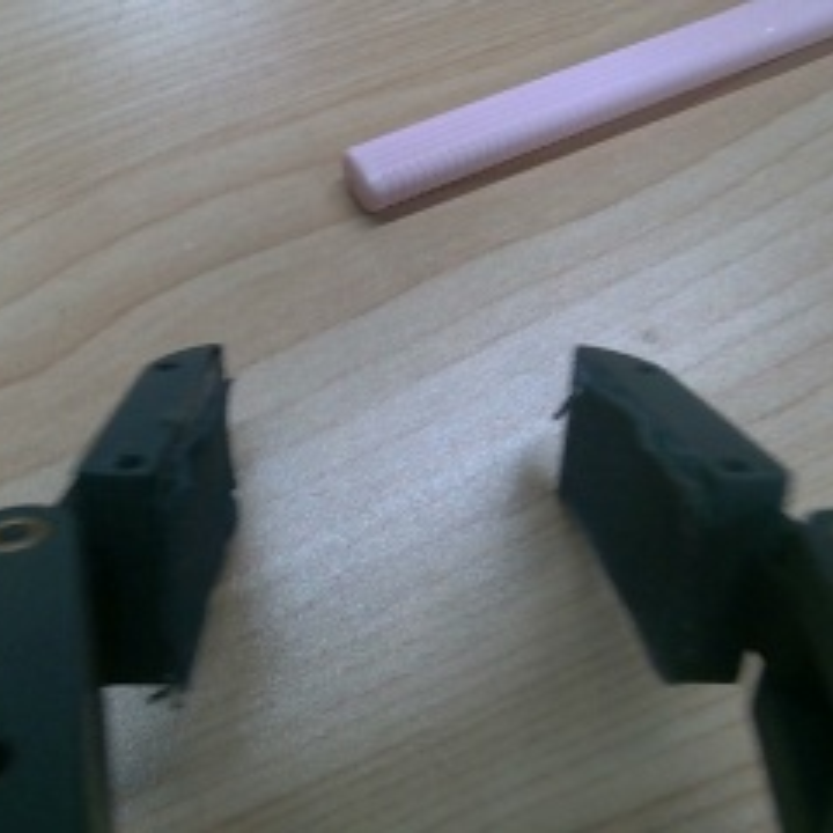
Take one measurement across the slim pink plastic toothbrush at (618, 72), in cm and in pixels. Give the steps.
Real span ≈ 1.2 cm
Edges: (610, 52), (633, 110)
Span in pixels = √((633 − 610)² + (110 − 52)²) = 62 px
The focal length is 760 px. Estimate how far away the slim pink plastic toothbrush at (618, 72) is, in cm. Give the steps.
Depth = focal length × real span ÷ span in pixels = 760 × 1.2 ÷ 62 = 14.7 cm
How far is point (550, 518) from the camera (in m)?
0.114
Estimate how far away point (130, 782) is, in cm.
9.9
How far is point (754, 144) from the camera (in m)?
0.144
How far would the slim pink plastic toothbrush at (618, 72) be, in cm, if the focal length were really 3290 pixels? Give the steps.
Depth = focal length × real span ÷ span in pixels = 3290 × 1.2 ÷ 62 = 63.7 cm
